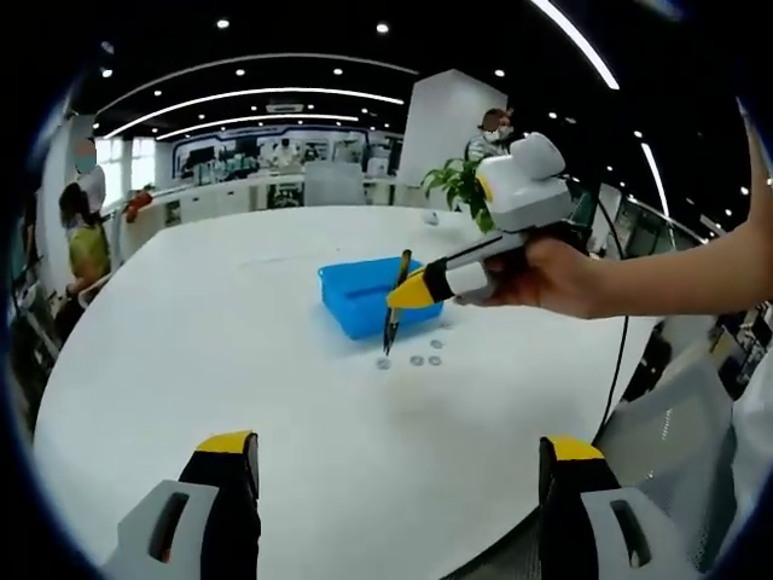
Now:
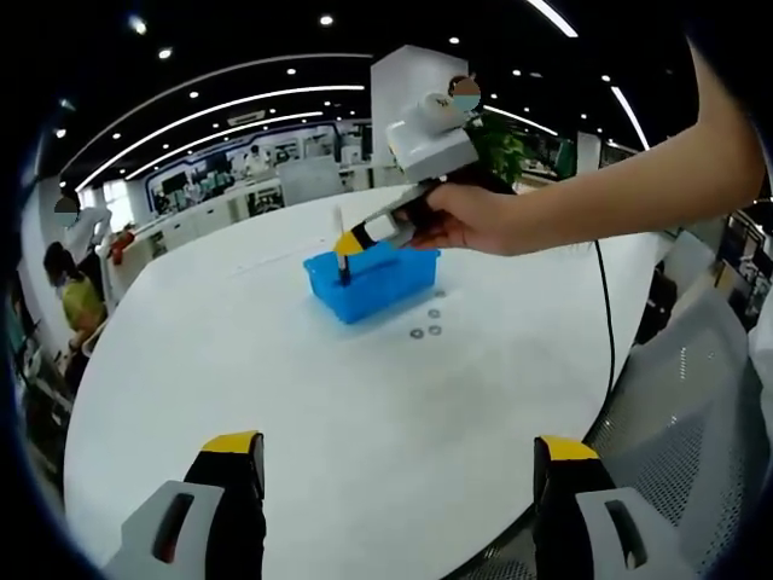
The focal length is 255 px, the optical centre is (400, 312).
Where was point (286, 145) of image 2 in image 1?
[317, 144]
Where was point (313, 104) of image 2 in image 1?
[351, 108]
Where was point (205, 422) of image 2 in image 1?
[194, 406]
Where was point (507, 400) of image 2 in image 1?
[495, 439]
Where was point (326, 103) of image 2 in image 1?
[364, 110]
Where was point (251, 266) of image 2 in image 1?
[264, 259]
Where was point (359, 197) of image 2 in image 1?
[380, 213]
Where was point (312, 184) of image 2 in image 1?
[335, 188]
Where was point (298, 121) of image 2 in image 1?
[333, 122]
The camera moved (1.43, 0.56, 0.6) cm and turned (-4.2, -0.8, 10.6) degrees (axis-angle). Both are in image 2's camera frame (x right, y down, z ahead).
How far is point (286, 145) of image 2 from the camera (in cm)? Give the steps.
Match in image 1: (317, 144)
Lens distortion: too large to triangulate
Estimated depth ≈ 406.9 cm
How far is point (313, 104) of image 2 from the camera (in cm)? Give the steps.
Match in image 1: (351, 108)
Lens distortion: too large to triangulate
Estimated depth ≈ 373.4 cm
